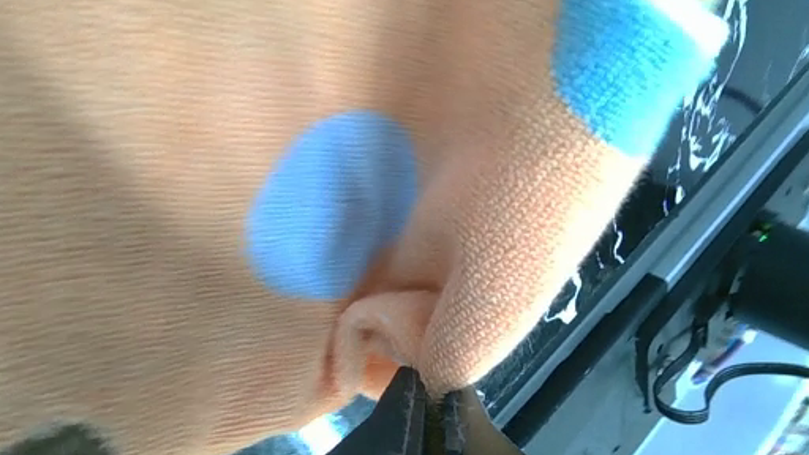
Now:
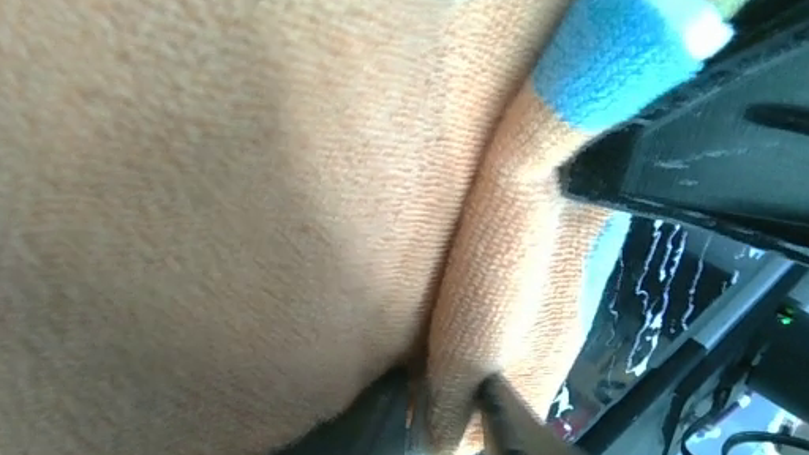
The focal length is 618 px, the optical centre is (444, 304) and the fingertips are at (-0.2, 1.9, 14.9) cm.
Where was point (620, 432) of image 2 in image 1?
[567, 393]
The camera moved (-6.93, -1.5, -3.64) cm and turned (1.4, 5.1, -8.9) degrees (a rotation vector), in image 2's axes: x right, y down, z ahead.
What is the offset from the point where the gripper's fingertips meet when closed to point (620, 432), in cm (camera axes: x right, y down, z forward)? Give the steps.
Match in image 1: (567, 393)
Lens distortion: small
Without the rotation = (567, 393) rotated by (-1.4, -5.1, 8.9) degrees = (495, 421)
Disparity in x = 495 − 620 = -125 px
Pixels from centre = 495 − 444 = 51 px
Depth = (focal length × move right − pixels from centre × move ahead) / disparity = (618 × (-6.93) − 51 × (-3.64)) / (-125) = (-4282.74 − (-185.64)) / (-125) = -4097.1 / (-125) = 32.8 cm
Right of the camera = (x − centre x) × depth / focal length = (620 − 444) × 32.8 / 618 = 9.3 cm
Down from the camera = (y − centre y) × depth / focal length = (432 − 304) × 32.8 / 618 = 6.8 cm
From the fingertips = (right, down, depth) − fingertips = (9.3, 6.8, 32.8) − (-0.2, 1.9, 14.9) = (9.5, 4.9, 17.9) cm
Is that point where the fingertips would close? no
